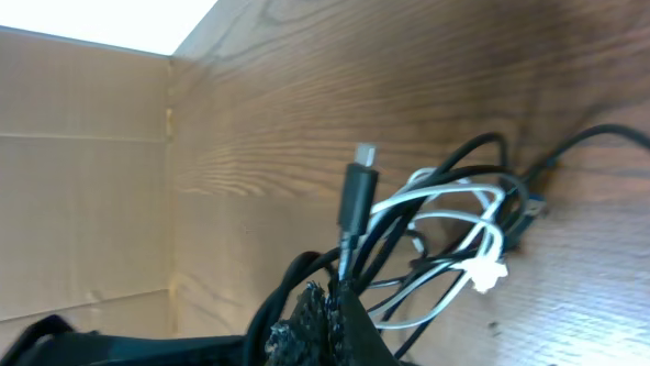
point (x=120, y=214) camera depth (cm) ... 83.7
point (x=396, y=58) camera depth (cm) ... 30.8
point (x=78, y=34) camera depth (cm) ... 77.3
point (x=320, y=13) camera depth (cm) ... 39.5
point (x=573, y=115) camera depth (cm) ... 20.5
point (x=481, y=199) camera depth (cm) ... 24.6
